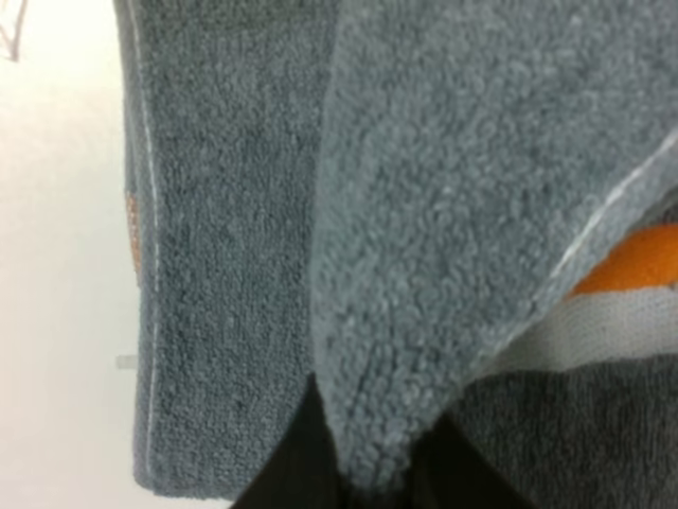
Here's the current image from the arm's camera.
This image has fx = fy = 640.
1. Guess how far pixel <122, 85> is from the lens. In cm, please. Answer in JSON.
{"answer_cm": 17.7}
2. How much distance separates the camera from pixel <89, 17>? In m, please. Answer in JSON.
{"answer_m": 0.174}
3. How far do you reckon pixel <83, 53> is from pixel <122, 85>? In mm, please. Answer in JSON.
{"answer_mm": 13}
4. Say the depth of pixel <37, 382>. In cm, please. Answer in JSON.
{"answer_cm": 20.9}
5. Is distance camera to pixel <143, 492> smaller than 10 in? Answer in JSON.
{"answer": true}
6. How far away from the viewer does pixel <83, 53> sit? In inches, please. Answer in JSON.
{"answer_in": 7.0}
